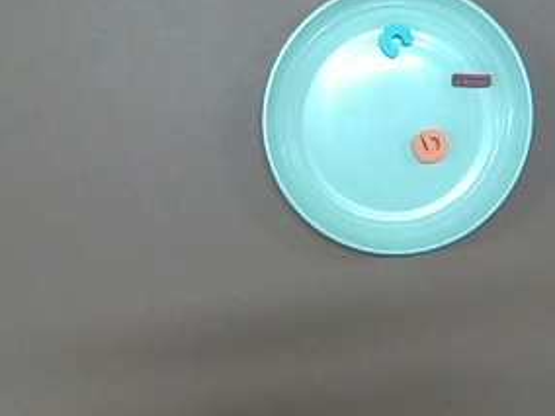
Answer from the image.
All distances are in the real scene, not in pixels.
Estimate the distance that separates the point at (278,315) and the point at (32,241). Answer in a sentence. The segment joining the point at (278,315) and the point at (32,241) has a length of 0.202 metres.
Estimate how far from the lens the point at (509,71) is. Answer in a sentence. The camera depth at the point at (509,71) is 0.555 metres.
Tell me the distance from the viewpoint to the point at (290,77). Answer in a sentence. The camera depth at the point at (290,77) is 0.565 metres.
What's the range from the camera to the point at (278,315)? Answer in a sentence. The point at (278,315) is at a depth of 0.596 metres.
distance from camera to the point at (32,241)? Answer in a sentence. The point at (32,241) has a depth from the camera of 0.597 metres.
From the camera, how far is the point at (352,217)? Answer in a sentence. Seen from the camera, the point at (352,217) lies at a depth of 0.577 metres.
